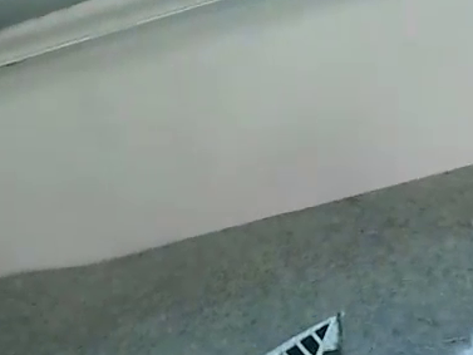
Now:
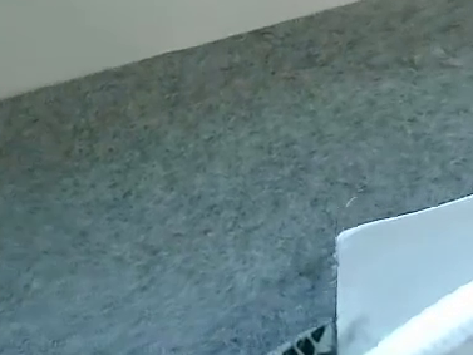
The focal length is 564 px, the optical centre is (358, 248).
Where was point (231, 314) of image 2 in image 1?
out of view
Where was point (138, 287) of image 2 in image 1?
out of view
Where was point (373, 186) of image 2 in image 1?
[441, 321]
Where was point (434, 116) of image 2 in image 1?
out of view
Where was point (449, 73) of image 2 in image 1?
out of view
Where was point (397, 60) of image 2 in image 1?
[458, 224]
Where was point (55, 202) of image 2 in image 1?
[200, 326]
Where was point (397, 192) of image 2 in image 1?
[459, 327]
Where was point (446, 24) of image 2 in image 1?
out of view
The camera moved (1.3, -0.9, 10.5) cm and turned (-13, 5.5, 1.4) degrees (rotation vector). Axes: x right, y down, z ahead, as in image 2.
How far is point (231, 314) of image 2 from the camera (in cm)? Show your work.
In image 1: out of view, so can't triangulate
Depth by eye ≈ 28.9 cm
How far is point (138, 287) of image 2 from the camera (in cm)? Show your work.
In image 1: out of view, so can't triangulate
Depth by eye ≈ 30.6 cm
